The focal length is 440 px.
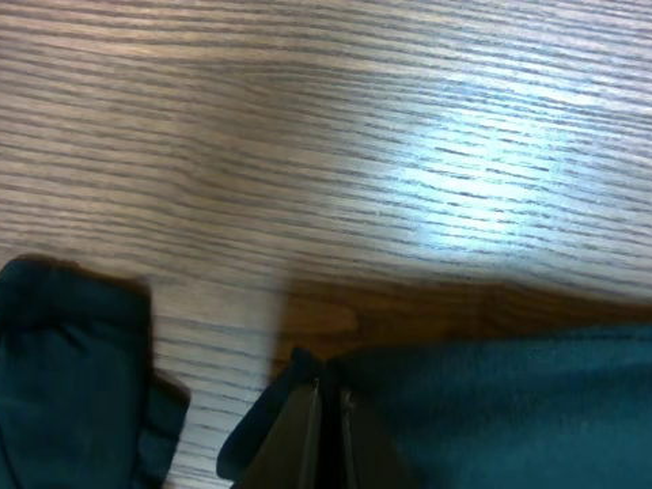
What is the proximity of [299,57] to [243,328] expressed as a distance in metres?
0.105

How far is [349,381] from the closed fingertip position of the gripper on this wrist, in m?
0.082

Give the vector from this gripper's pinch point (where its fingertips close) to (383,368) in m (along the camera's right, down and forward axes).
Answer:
(0.022, 0.014, 0.075)

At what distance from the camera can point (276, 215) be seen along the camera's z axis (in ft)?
0.557

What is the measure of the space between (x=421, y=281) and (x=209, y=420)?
0.346ft

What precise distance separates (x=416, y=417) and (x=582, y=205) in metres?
0.102

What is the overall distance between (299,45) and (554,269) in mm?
127

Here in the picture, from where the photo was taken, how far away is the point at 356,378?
173 mm

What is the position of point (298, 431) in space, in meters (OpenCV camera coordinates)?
(-0.004, 0.030, 0.070)

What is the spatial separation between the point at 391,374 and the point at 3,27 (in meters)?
0.195

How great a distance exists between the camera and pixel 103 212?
173mm

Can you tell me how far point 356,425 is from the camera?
0.233ft

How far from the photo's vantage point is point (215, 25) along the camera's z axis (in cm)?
16.0

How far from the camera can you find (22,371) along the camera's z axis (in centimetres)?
15.6

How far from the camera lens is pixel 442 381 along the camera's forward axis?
0.165m

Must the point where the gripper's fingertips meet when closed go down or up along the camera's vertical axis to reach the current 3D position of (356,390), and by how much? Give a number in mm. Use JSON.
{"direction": "down", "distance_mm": 24}

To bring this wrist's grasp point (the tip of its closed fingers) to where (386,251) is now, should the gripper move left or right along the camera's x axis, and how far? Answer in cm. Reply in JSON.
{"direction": "right", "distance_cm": 2.2}

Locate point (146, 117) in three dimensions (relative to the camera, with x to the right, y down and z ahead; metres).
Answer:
(-0.068, -0.048, 0.167)

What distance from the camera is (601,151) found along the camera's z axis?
0.519 ft

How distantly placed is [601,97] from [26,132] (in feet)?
0.703

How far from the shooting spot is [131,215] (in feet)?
0.568

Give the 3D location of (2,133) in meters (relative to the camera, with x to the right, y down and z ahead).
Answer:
(-0.125, -0.043, 0.171)
